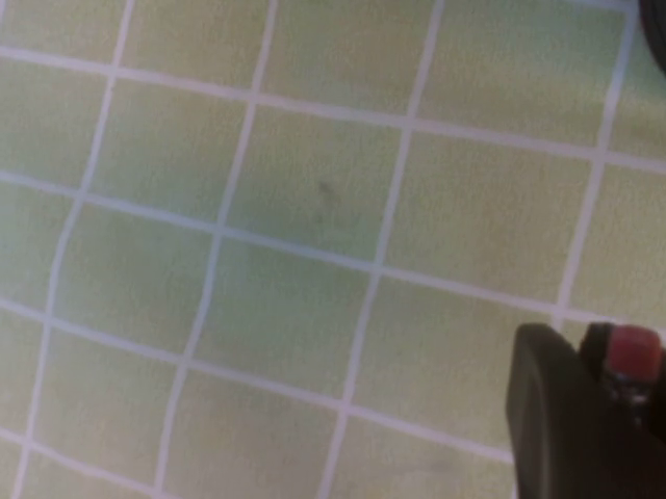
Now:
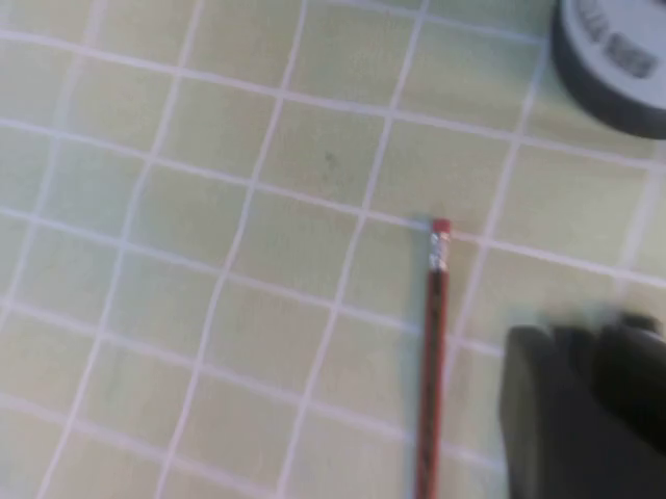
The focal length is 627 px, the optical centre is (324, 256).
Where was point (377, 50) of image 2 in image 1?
[385, 30]
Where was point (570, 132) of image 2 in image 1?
out of view
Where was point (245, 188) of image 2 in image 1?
[209, 236]
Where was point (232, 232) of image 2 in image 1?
[194, 299]
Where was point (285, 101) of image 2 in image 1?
[259, 108]
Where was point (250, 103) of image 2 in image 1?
[209, 115]
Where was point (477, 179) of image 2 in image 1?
[542, 217]
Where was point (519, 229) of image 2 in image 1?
[611, 291]
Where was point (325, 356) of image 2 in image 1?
[331, 476]
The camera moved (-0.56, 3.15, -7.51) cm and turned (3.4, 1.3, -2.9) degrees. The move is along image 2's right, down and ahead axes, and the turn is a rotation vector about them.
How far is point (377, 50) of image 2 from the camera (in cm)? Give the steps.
Match in image 1: (385, 30)
Lens distortion: small
Without the rotation = (385, 30) rotated by (-3.4, -1.3, 2.9) degrees = (380, 75)
Parallax in y = 75 - 50 = 25 px
Pixels from centre = 75 - 256 = -181 px
Depth = (focal length * move down - pixels from centre * move ahead) / parallax = (627 * 3.15 - (-181) * (-7.51)) / 25 = (1975.05 - 1359.31) / 25 = 615.74 / 25 = 24.6 cm
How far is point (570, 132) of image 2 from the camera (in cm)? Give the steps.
Match in image 1: out of view, so can't triangulate
Estimated depth ~ 23.1 cm
